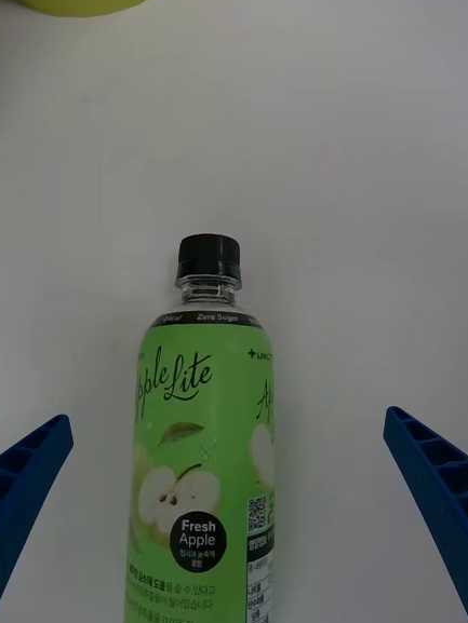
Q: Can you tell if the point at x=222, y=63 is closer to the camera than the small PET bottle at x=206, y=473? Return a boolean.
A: False
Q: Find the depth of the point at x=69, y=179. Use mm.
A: 254 millimeters.
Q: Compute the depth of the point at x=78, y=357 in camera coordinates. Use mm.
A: 237 millimeters.
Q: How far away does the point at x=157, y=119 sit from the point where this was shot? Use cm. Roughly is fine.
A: 26 centimeters.
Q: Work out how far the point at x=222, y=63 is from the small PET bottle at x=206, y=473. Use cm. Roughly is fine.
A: 24 centimeters.
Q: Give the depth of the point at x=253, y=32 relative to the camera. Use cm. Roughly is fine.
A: 26 centimeters.
